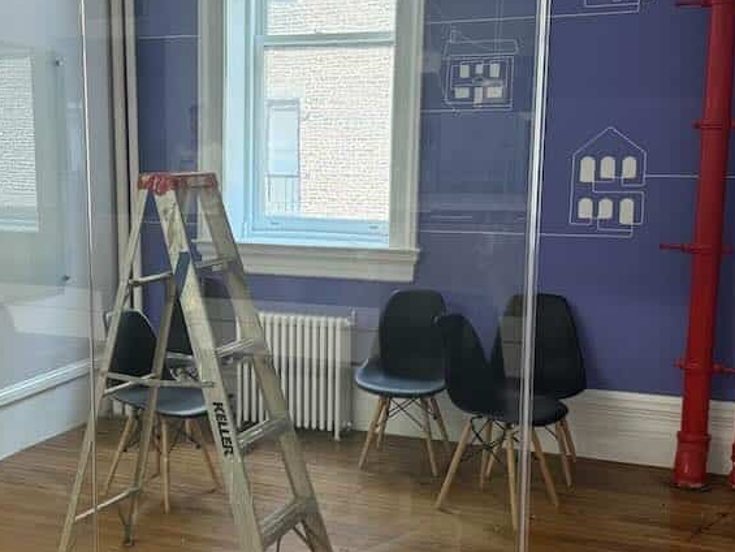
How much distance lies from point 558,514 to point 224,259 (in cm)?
241

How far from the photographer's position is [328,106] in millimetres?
2181

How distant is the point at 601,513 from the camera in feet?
14.7

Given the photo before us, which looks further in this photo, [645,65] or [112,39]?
[645,65]

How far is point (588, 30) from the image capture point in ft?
16.5

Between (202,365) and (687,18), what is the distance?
11.0 ft

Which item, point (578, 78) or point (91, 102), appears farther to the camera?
point (578, 78)

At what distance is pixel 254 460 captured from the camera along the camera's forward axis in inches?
91.0

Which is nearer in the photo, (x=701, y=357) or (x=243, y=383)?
(x=243, y=383)

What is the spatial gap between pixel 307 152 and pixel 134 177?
1.32 feet

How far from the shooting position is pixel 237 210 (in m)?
2.26

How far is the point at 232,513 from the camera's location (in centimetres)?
235

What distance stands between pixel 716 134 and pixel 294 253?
10.0 ft

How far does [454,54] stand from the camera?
81.3 inches

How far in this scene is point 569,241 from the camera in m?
5.17

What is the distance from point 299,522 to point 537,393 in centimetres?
188

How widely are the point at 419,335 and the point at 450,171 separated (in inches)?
12.9

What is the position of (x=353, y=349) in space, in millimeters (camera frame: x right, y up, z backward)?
(-31, -149, -2220)

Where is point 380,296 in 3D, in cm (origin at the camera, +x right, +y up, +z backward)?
(2, -4, -218)

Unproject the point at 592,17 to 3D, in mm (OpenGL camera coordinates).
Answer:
(983, 1139, -5006)

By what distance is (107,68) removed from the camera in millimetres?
2324
